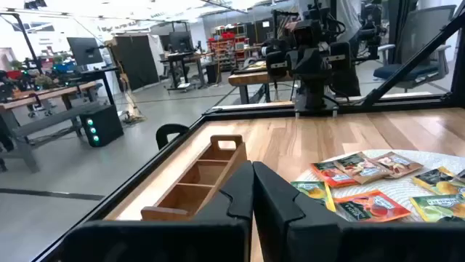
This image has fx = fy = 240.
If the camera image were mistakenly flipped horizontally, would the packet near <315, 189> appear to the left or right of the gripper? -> left
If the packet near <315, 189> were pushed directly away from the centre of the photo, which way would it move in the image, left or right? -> right
